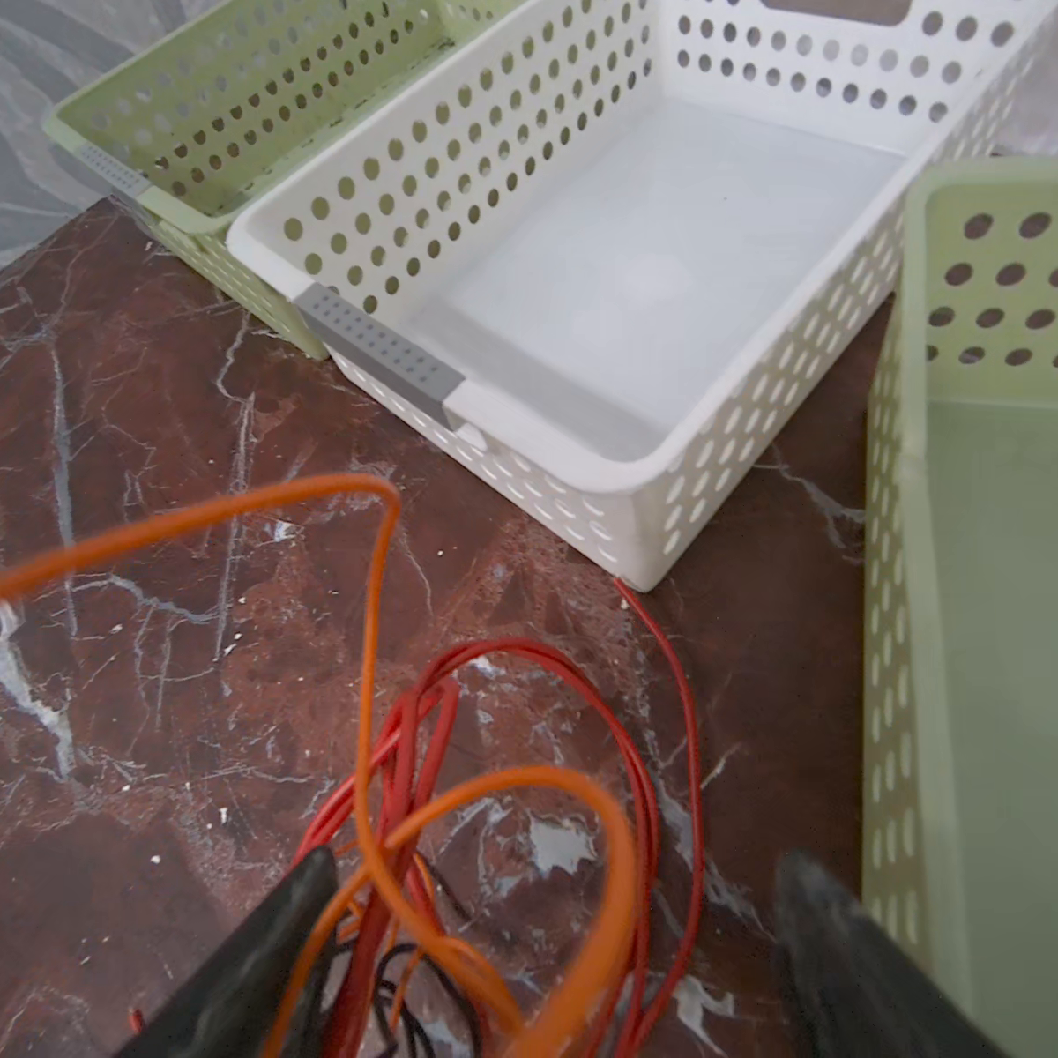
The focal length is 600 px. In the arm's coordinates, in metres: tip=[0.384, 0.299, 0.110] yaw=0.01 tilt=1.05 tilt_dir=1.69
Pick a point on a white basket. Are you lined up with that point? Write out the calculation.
White basket: at (503, 155)
Spot straight below the gripper: (607, 905)
Error right in the picture ≈ -0.030 m
Error up in the picture ≈ 0.319 m
Picture right, in the arm's axes = (cos(yaw), sin(yaw)) = (cos(0.01), sin(0.01)) = (1.000, 0.010)
Picture up, in the arm's axes = (-sin(yaw), cos(yaw)) = (-0.010, 1.000)
Move = error right × picture right + error up × picture up = -0.030 × (1.000, 0.010) + 0.319 × (-0.010, 1.000) = (-0.033, 0.319) m
New position = tip + move = (0.384, 0.299) + (-0.033, 0.319) = (0.351, 0.618) m
Distance to move = √((-0.033)² + 0.319²) = 0.321 m
Lined up (within 0.02 m)? 0.321 ≥ 0.02, so no
